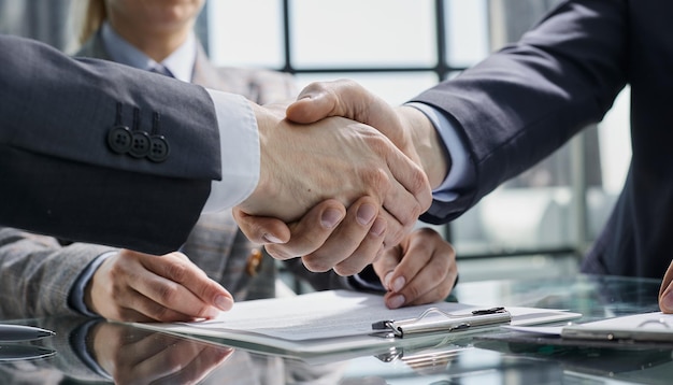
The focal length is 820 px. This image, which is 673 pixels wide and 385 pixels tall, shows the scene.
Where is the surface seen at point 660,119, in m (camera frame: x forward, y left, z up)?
(1.17, -0.46, 0.10)

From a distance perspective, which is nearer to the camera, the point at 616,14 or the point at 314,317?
the point at 314,317

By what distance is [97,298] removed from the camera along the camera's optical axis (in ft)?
3.15

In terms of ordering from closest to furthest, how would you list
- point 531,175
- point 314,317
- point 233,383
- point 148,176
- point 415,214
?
point 233,383
point 148,176
point 314,317
point 415,214
point 531,175

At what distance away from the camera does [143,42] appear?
169cm

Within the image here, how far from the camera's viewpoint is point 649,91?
1.20 meters

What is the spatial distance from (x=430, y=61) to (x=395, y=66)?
0.21 m

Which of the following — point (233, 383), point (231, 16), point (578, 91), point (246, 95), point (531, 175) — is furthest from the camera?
point (531, 175)

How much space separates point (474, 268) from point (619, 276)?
2778mm

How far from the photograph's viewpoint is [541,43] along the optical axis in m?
1.27

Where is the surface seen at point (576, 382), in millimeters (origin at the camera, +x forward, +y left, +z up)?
(477, -140, -110)

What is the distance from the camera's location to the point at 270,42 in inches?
139

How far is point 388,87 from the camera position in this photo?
372cm

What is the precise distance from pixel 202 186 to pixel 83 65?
5.4 inches

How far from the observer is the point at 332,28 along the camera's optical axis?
12.1ft

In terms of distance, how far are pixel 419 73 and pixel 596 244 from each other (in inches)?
100

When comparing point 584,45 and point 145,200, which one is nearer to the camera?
point 145,200

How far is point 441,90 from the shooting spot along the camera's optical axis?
3.77 feet

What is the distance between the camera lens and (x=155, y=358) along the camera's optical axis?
61 cm

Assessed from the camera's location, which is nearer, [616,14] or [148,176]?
[148,176]

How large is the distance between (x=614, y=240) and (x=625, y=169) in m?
3.21

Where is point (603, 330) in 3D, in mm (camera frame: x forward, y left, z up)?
(576, -187, -97)

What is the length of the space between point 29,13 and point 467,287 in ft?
8.81
